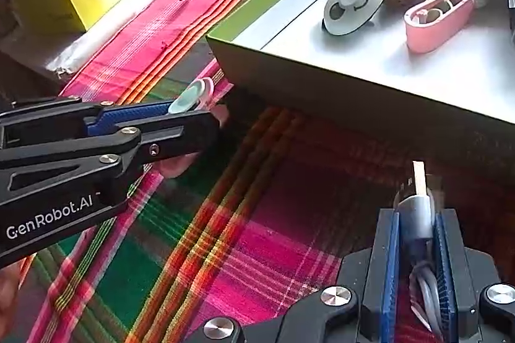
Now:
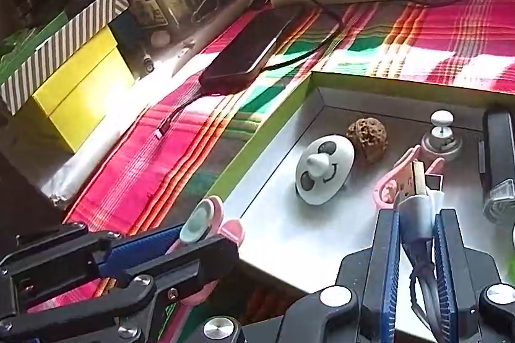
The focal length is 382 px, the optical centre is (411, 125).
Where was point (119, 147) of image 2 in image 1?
[135, 17]
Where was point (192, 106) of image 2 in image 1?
out of view
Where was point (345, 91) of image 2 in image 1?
out of view
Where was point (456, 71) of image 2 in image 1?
out of view
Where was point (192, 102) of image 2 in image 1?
out of view
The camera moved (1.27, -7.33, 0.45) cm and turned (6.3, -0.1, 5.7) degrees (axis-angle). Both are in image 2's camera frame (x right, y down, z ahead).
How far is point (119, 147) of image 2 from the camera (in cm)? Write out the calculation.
In image 1: (135, 17)
Lens distortion: too large to triangulate
Depth ≈ 31.8 cm
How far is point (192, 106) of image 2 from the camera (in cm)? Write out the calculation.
In image 1: out of view, so can't triangulate
Depth ≈ 33.9 cm
